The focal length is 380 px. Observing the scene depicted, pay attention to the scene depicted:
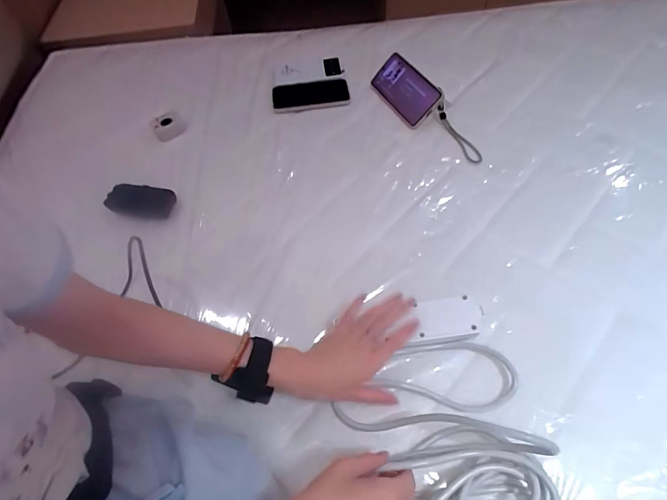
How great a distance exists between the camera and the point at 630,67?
0.747 metres

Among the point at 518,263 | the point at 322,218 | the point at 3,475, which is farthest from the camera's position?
the point at 322,218

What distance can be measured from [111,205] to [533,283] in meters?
0.656

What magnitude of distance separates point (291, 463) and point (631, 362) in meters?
0.427

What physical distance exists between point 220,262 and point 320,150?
275 mm

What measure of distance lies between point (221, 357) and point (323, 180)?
37.3cm

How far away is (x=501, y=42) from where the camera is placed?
82.1 centimetres

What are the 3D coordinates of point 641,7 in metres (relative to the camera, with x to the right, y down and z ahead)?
(0.729, -0.573, 0.914)

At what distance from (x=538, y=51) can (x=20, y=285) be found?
3.106 feet

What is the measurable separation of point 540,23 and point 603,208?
0.548m

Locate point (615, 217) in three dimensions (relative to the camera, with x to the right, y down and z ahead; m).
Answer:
(0.417, -0.048, 0.567)

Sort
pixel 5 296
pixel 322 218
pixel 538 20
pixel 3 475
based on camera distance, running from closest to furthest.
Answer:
pixel 3 475 < pixel 5 296 < pixel 322 218 < pixel 538 20

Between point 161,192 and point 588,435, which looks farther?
point 161,192

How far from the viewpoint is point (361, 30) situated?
951 mm

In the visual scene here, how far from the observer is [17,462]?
232mm

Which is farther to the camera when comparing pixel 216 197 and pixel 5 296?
pixel 216 197

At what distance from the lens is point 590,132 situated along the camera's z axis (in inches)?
25.95

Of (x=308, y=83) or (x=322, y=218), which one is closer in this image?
(x=322, y=218)

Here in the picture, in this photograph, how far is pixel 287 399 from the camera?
0.475 metres

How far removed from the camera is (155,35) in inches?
41.99

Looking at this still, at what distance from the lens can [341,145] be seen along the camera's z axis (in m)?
0.714

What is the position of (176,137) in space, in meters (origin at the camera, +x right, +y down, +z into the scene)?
(-0.304, -0.218, 0.745)

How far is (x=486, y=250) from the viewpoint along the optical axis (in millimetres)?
554
